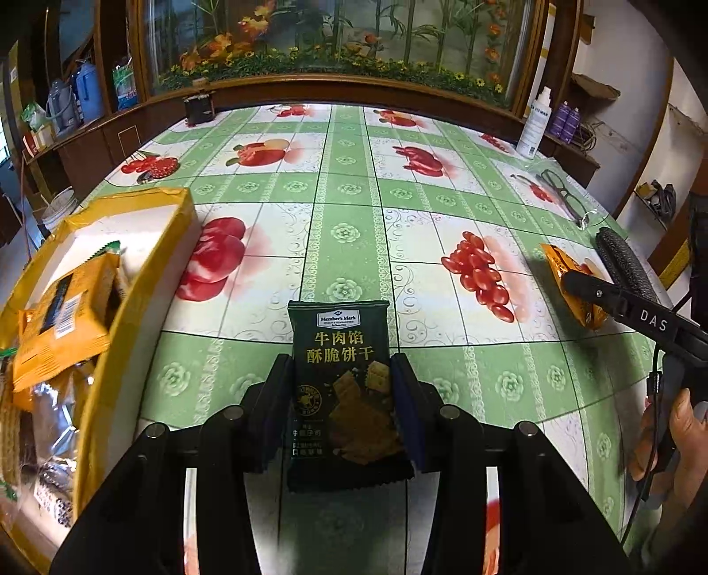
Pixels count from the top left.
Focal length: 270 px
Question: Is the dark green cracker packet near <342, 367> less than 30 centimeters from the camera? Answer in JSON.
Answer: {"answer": true}

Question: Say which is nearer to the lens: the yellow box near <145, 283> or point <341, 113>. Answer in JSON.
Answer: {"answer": "yellow box near <145, 283>"}

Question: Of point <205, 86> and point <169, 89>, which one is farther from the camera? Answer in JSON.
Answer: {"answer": "point <169, 89>"}

